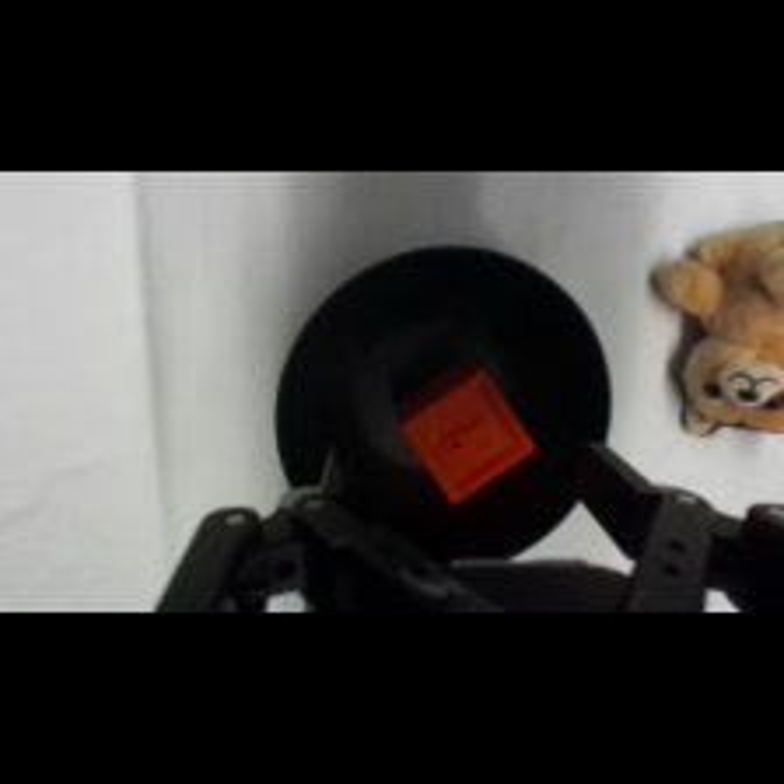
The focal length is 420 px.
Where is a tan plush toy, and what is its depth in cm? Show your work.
Location: (733, 285)
Edge pixels: (721, 236), (721, 425)
Apparent span = 425 - 236 = 189 px
True span ~ 11.5 cm
Depth = focal length * true span / apparent span = 420 * 11.5 / 189 = 25.6 cm
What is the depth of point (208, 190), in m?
0.24
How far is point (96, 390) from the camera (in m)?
0.26
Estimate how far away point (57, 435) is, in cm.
26.3
